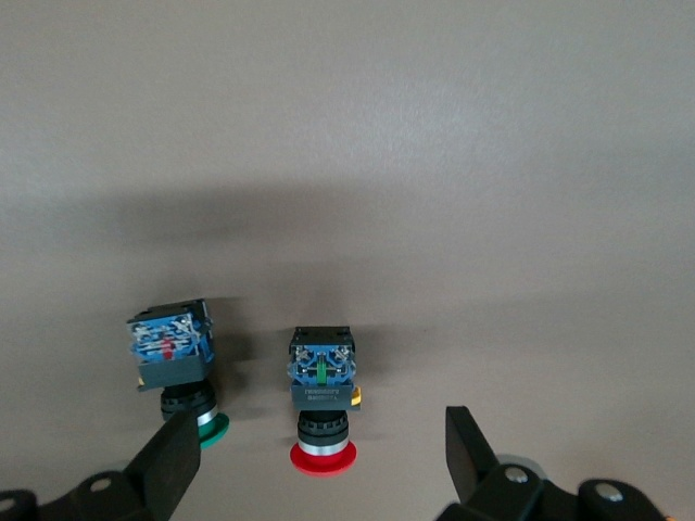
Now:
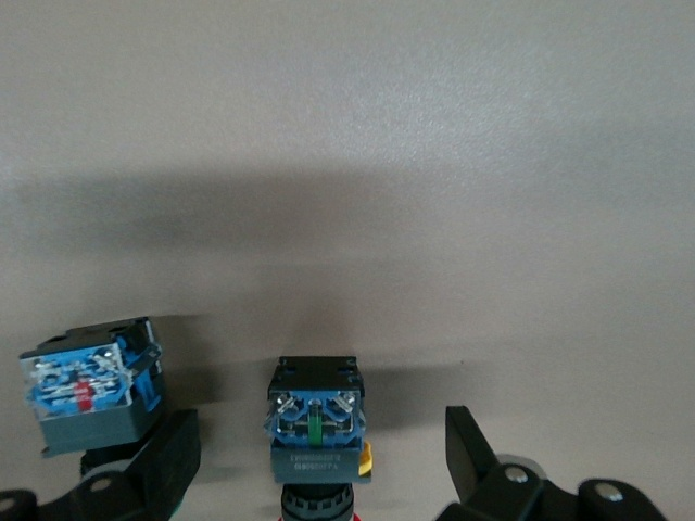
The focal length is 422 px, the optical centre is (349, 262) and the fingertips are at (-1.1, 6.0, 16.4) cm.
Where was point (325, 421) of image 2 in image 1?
[328, 366]
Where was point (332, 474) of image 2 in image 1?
[333, 404]
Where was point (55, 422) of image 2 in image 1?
[148, 367]
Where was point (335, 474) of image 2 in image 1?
[335, 404]
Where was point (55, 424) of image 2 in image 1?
[148, 368]
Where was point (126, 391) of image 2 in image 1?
[195, 346]
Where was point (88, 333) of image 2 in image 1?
[166, 309]
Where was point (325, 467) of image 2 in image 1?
[328, 398]
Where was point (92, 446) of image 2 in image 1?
[172, 383]
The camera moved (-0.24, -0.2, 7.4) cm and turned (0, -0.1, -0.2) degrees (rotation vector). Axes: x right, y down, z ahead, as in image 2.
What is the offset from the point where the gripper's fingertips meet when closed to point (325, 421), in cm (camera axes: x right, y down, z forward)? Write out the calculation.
In image 1: (328, 366)
Lens distortion: small
Corrected for the turn = (328, 366) rotated by (0, 0.1, 0.2) degrees = (328, 366)
Disparity in y = 366 − 421 = -55 px
Pixels from centre = 366 − 262 = 104 px
Depth = (focal length × move down − pixels from centre × move ahead) ÷ disparity = (422 × (-0.2) − 104 × 7.4) ÷ (-55) = (-84.4 − 769.6) ÷ (-55) = -854 ÷ (-55) = 15.5 cm
Right of the camera = (x − centre x) × depth ÷ focal length = (325 − 349) × 15.5 ÷ 422 = -0.9 cm
Down from the camera = (y − centre y) × depth ÷ focal length = (421 − 262) × 15.5 ÷ 422 = 5.8 cm
Offset = (right, down, depth) − fingertips = (-0.9, 5.8, 15.5) − (-1.1, 6.0, 16.4) = (0.2, -0.2, -0.9) cm
Would closing now pinch that exact spot? yes
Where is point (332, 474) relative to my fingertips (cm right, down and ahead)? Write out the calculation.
In image 1: (333, 404)
Lens distortion: small
Corrected for the turn = (333, 404) rotated by (0, 0.1, 0.2) degrees = (333, 404)
Disparity in y = 404 − 474 = -70 px
Pixels from centre = 404 − 262 = 142 px
Depth = (focal length × move down − pixels from centre × move ahead) ÷ disparity = (422 × (-0.2) − 142 × 7.4) ÷ (-70) = (-84.4 − 1050.8) ÷ (-70) = -1135.2 ÷ (-70) = 16.2 cm
Right of the camera = (x − centre x) × depth ÷ focal length = (332 − 349) × 16.2 ÷ 422 = -0.7 cm
Down from the camera = (y − centre y) × depth ÷ focal length = (474 − 262) × 16.2 ÷ 422 = 8.1 cm
Offset = (right, down, depth) − fingertips = (-0.7, 8.1, 16.2) − (-1.1, 6.0, 16.4) = (0.4, 2.1, -0.2) cm
Would closing now pinch that exact spot? no
